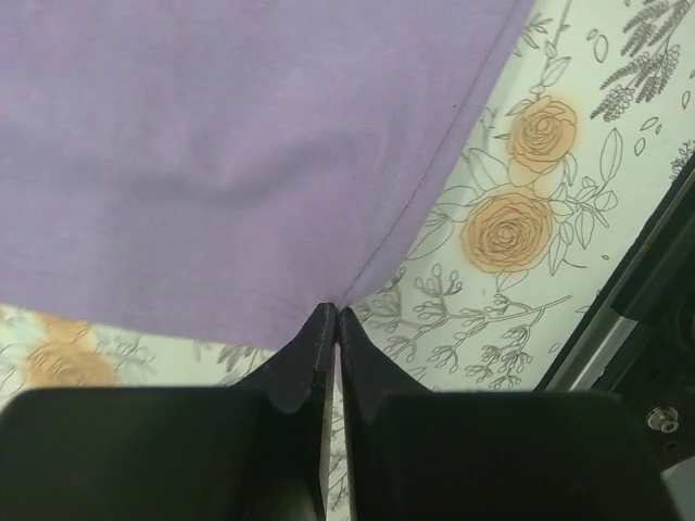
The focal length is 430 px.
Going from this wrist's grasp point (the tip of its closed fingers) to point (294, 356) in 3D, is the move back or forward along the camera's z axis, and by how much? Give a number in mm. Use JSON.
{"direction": "back", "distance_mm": 53}

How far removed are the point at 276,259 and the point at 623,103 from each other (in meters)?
0.149

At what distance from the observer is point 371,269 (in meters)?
0.184

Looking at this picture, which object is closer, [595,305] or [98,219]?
[98,219]

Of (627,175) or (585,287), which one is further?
(585,287)

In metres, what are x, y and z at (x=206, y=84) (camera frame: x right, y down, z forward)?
(-0.048, -0.066, 0.155)

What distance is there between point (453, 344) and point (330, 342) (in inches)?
4.46

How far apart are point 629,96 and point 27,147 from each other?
0.756 ft

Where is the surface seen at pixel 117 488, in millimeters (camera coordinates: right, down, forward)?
(-15, 16, 29)

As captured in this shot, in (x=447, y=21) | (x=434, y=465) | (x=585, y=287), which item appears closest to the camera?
(x=434, y=465)

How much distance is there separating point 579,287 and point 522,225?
0.043 m

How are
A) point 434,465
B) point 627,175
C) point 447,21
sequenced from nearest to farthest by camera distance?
point 434,465, point 447,21, point 627,175

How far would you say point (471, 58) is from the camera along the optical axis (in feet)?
0.498

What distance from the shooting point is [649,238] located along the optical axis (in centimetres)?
18.5

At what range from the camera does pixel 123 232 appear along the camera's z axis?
17.8 cm

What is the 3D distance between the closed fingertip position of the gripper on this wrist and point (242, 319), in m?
0.062

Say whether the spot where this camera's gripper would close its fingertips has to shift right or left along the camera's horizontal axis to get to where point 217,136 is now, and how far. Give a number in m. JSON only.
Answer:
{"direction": "left", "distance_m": 0.045}

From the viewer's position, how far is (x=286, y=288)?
0.185 meters

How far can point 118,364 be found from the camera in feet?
0.685

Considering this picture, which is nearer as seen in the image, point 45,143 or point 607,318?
point 45,143

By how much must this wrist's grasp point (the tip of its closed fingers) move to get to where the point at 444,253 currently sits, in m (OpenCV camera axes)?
(0.047, -0.023, 0.036)

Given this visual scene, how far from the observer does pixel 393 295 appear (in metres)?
0.194

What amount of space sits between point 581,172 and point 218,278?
158 millimetres

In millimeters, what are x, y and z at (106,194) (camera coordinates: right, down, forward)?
(-94, -28, 171)

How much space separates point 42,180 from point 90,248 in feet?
0.104

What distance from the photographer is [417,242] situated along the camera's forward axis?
0.184 meters

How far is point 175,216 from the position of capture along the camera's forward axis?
175 millimetres
